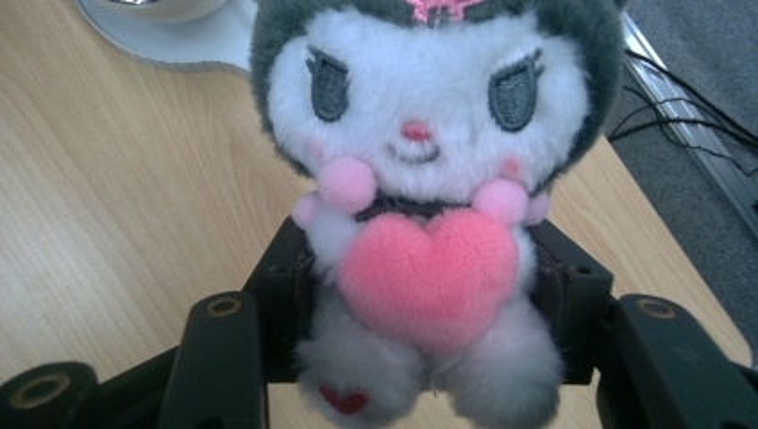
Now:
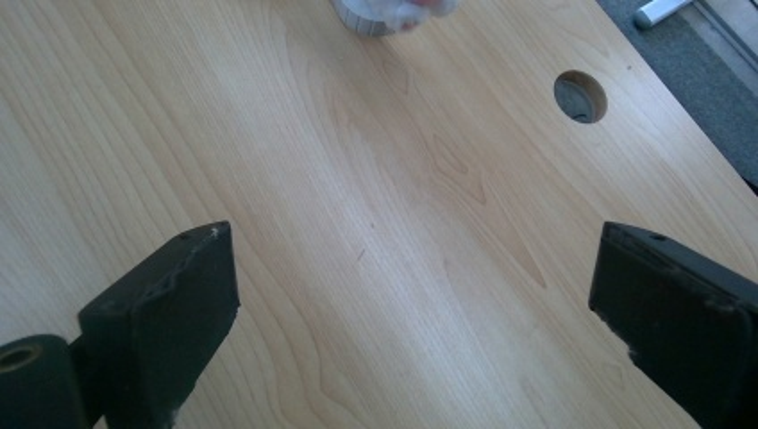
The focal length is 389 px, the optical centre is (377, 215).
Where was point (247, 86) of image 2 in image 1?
[196, 203]
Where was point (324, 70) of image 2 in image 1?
[267, 179]
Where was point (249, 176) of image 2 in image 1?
[202, 291]
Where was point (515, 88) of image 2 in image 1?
hidden
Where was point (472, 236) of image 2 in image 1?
hidden
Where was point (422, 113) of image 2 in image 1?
hidden
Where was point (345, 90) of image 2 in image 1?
[288, 198]
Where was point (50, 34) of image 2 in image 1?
[19, 169]
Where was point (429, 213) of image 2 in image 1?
hidden
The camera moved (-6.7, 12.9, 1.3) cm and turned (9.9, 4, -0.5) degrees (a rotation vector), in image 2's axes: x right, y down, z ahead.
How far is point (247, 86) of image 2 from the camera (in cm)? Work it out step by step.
Same point in image 1: (196, 203)
Lens distortion: small
Corrected for the turn = (196, 203) rotated by (-9.9, -4, 0.5) degrees = (160, 270)
Shift in y = 270 - 86 = 184 px
Pixels from centre = 270 - 215 = 55 px
Depth = (focal length × move down - pixels from centre × move ahead) / shift = (389 × 12.9 - 55 × 1.3) / 184 = (5018.1 - 71.5) / 184 = 4946.6 / 184 = 26.9 cm
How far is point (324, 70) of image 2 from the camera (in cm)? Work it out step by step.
Same point in image 1: (267, 179)
Lens distortion: small
Corrected for the turn = (267, 179) rotated by (-9.9, -4, 0.5) degrees = (237, 245)
Shift in y = 245 - 70 = 175 px
Pixels from centre = 245 - 215 = 30 px
Depth = (focal length × move down - pixels from centre × move ahead) / shift = (389 × 12.9 - 30 × 1.3) / 175 = (5018.1 - 39) / 175 = 4979.1 / 175 = 28.5 cm
